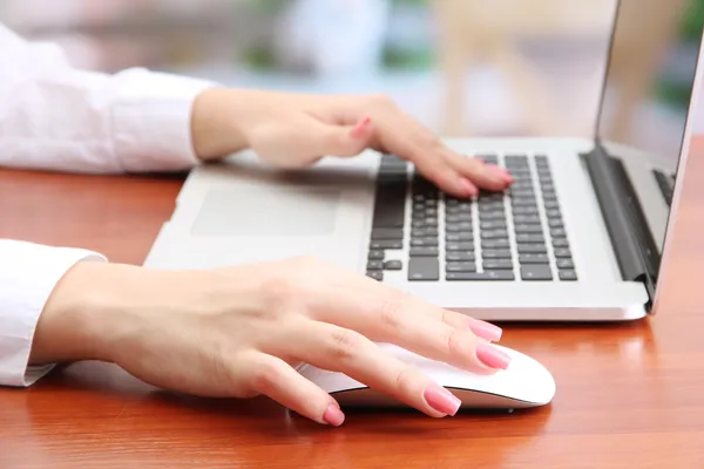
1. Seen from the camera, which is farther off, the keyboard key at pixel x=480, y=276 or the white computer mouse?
The keyboard key
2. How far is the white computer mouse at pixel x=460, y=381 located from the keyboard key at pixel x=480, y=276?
Around 10.4 centimetres
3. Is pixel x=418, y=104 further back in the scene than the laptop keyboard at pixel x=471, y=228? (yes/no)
Yes
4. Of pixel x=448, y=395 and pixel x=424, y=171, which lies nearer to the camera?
Pixel x=448, y=395
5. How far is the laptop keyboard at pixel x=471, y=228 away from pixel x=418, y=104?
Around 36.4 centimetres
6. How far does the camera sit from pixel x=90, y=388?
Around 62.5 centimetres
